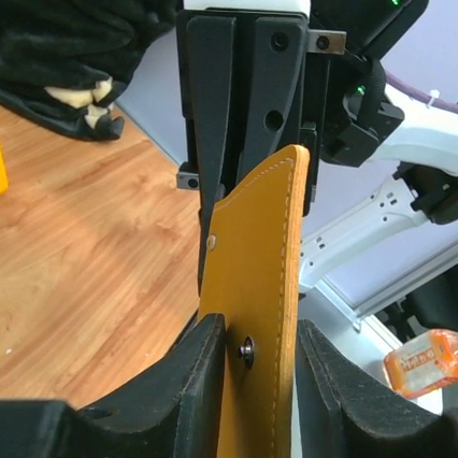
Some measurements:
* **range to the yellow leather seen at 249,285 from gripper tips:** 1.9 centimeters
